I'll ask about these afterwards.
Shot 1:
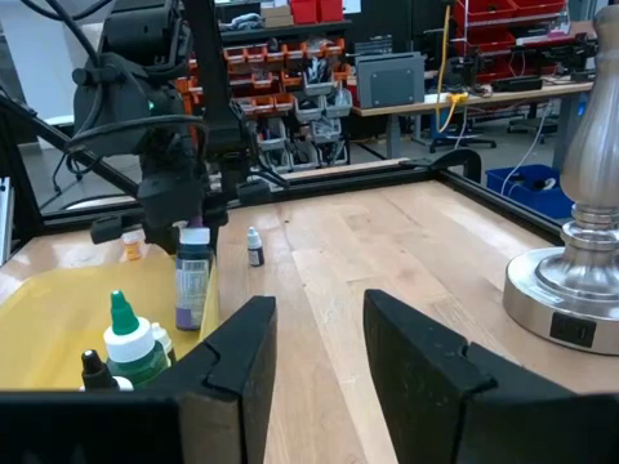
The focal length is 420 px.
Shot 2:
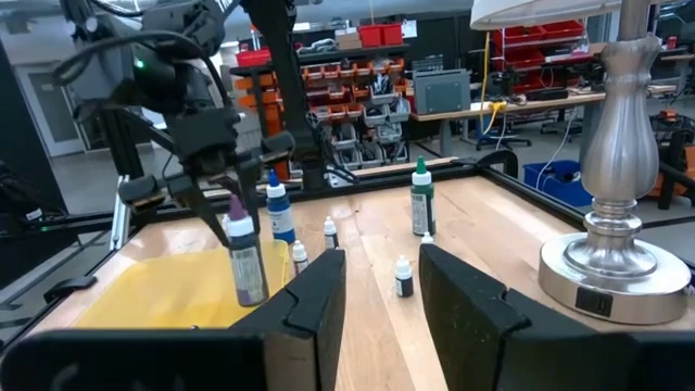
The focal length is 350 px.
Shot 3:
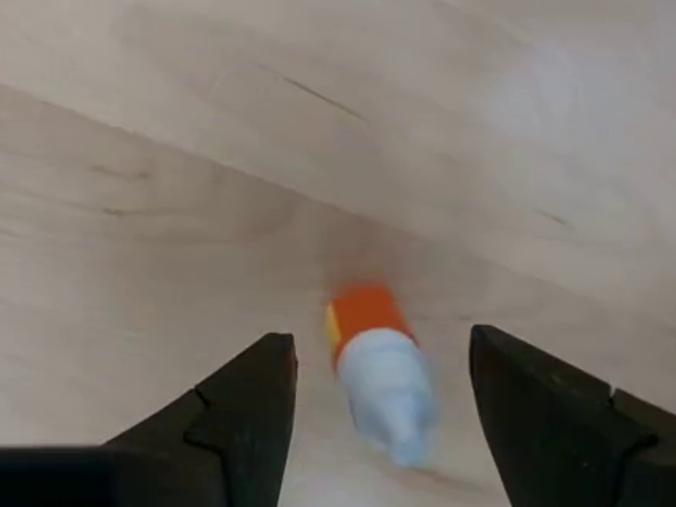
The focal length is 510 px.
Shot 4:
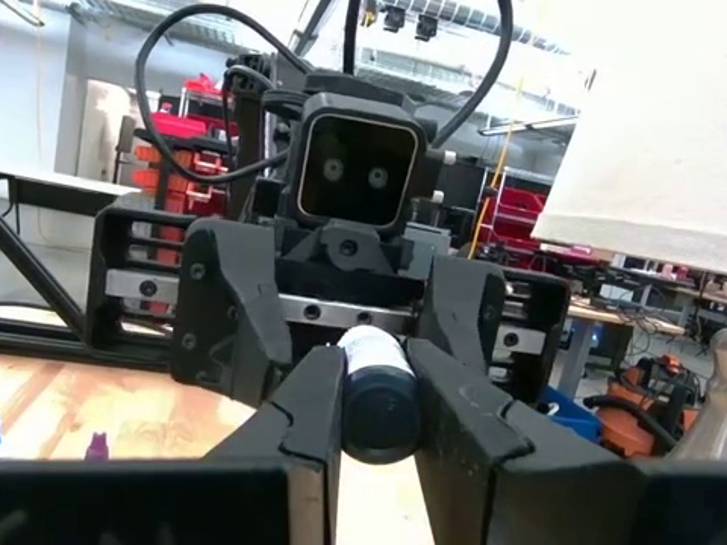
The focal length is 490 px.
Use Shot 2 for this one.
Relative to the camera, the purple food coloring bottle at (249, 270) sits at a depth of 1.2 feet.
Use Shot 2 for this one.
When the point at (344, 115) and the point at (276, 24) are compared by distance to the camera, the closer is the point at (276, 24).
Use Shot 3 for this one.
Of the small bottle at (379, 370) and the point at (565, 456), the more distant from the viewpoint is the small bottle at (379, 370).
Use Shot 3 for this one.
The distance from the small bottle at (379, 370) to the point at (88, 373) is 0.2 feet.
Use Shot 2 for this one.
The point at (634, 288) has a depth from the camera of 1.0 feet.
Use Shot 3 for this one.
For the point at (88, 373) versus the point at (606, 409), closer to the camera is the point at (606, 409).
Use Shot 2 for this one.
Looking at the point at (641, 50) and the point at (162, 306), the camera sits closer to the point at (641, 50).
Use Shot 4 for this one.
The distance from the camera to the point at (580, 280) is 11.8 feet.
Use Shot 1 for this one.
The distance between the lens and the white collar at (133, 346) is 0.8 feet.
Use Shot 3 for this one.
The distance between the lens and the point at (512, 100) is 0.4 feet.
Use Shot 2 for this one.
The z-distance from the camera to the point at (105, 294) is 1.2 feet.
